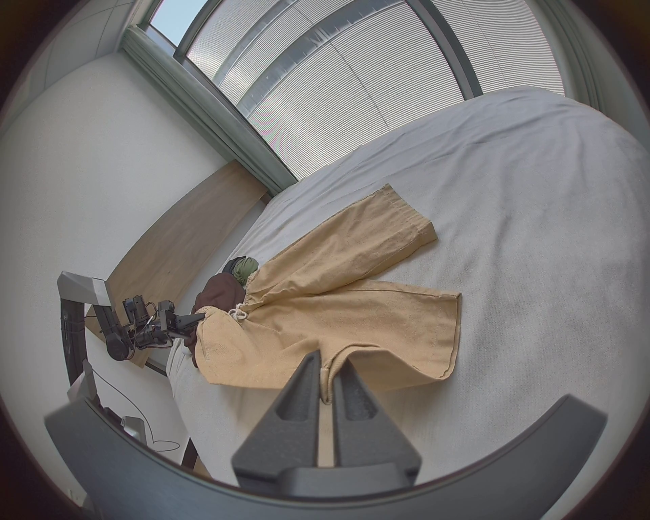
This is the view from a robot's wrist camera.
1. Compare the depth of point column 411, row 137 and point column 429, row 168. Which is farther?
point column 411, row 137
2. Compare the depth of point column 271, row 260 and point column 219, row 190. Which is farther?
point column 219, row 190
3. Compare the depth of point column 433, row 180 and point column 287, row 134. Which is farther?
point column 287, row 134
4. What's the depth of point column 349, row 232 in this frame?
36.0 centimeters
